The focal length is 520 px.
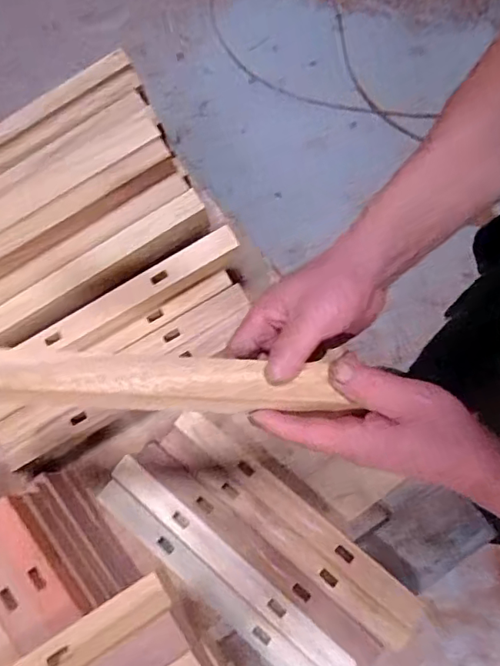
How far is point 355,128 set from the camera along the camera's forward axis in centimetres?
153.8

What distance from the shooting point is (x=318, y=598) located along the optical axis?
0.533m

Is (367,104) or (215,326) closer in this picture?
(215,326)

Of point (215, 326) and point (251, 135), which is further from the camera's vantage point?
point (251, 135)

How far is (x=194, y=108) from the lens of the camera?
5.152ft

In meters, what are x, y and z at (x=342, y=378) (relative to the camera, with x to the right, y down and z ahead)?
(0.061, 0.031, 0.354)

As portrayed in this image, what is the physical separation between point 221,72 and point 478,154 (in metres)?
1.393

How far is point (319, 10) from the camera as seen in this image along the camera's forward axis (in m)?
1.670

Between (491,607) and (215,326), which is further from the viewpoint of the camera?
(491,607)

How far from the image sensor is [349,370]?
1.162 feet

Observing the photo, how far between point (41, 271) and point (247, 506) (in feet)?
1.149

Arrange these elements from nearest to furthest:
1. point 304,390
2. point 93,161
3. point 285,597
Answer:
point 304,390, point 285,597, point 93,161

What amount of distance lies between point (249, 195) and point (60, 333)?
0.998 m

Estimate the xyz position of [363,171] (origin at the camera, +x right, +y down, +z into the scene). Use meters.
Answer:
(0.316, -0.453, 1.544)

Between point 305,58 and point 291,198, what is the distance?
1.465ft

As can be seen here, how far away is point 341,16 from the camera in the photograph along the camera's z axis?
5.458 ft

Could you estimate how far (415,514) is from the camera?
1.948ft

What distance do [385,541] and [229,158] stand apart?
114.8 cm

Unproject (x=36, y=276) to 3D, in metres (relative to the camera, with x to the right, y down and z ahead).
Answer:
(-0.243, -0.063, 0.586)

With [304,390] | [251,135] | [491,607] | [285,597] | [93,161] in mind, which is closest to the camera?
[304,390]

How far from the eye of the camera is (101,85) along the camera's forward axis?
65.0cm

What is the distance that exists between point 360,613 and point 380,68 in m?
1.511

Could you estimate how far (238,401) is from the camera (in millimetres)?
357
